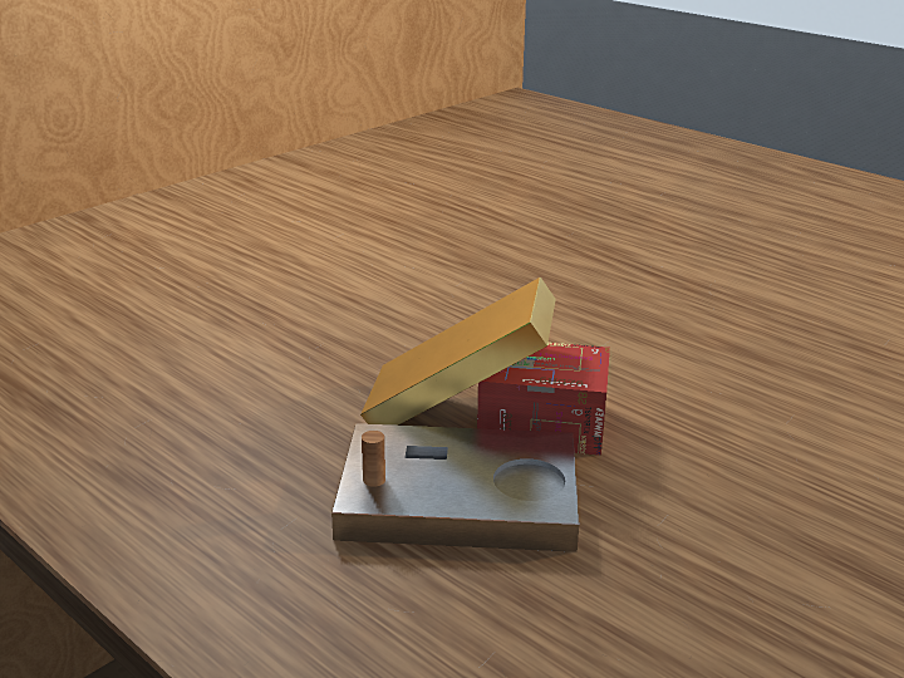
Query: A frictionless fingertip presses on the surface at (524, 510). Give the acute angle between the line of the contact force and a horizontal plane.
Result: 90 degrees
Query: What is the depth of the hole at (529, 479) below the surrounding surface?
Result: 0.4 cm
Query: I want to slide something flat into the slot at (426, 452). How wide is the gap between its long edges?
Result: 1.5 cm
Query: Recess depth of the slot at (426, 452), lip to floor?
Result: 0.8 cm
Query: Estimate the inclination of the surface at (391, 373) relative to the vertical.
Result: 54 degrees
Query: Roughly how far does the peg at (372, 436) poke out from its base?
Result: 3.4 cm
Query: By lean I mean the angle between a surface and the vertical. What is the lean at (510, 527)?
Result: 1 degree
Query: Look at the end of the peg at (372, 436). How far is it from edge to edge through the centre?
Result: 1.5 cm
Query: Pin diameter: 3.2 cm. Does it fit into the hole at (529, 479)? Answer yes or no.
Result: Yes
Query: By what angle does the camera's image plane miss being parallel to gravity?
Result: 28 degrees
